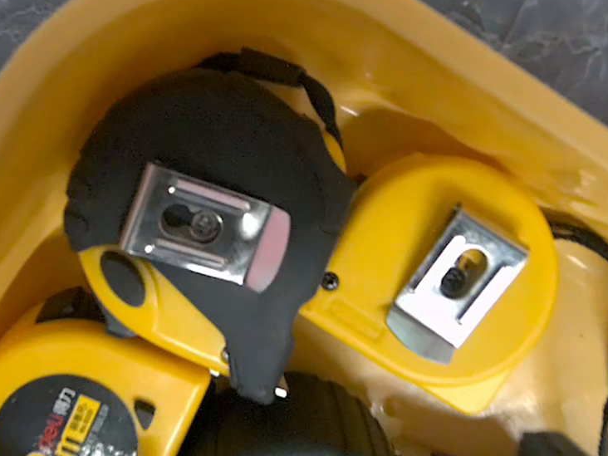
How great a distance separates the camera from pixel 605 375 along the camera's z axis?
18.7cm

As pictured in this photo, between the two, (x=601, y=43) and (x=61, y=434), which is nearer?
(x=61, y=434)

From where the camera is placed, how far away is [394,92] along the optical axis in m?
0.14

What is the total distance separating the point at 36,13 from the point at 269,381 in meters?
0.10

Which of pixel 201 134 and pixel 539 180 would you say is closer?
pixel 201 134

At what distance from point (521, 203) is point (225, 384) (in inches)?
3.30

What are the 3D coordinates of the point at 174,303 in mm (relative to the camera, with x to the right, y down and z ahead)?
(-29, 15, 124)

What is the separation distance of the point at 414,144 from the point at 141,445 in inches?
3.91

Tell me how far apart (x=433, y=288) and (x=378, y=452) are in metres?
0.04

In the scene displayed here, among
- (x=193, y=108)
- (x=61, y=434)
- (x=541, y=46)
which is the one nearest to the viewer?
(x=193, y=108)

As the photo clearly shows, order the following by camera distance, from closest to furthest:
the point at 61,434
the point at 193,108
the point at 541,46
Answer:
the point at 193,108, the point at 61,434, the point at 541,46

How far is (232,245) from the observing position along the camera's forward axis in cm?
11.9

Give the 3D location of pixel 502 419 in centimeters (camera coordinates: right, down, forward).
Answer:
(5.8, 5.3, 18.6)

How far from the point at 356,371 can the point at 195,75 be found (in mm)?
98

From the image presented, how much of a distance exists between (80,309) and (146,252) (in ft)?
0.12

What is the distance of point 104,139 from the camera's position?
0.11 metres

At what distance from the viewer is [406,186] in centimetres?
13.3

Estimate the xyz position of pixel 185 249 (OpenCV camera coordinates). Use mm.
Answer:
(-26, 4, 117)

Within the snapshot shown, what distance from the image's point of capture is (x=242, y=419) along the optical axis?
0.14m

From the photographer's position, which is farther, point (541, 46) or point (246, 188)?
point (541, 46)

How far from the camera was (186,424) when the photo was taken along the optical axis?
0.463 ft

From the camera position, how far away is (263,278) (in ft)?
0.40

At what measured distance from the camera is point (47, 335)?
0.13 m
